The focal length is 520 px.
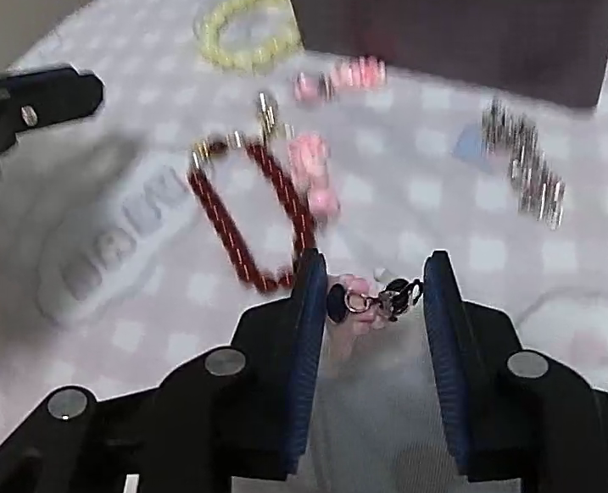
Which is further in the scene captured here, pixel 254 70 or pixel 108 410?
pixel 254 70

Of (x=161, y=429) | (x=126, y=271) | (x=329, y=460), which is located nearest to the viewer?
(x=161, y=429)

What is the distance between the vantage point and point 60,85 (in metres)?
0.171

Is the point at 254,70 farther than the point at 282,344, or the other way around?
the point at 254,70

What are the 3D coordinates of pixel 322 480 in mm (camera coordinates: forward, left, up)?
(143, -3, -69)

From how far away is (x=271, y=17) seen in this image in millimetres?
264

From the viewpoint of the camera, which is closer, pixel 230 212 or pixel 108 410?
pixel 108 410

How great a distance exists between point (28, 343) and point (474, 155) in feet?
0.632

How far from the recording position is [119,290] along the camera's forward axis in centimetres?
19.5

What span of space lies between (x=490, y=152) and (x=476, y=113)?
2.2 centimetres

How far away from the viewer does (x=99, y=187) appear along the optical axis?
227 mm

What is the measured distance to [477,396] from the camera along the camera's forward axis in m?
0.078

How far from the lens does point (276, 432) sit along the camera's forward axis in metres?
0.075

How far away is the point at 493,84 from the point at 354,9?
0.066 meters

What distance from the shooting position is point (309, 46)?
0.237m

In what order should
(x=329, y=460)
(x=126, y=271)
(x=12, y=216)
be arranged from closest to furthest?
(x=329, y=460) → (x=126, y=271) → (x=12, y=216)

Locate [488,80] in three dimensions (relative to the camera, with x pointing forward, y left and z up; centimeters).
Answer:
(19.6, -7.5, 6.6)

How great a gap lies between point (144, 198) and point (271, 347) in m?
0.144

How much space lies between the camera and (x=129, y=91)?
26.0 cm

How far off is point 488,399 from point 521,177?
12.2cm

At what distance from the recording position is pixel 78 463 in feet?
0.215

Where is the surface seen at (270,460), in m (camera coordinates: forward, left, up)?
(0.072, 0.005, -0.032)

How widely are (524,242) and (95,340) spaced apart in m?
0.158
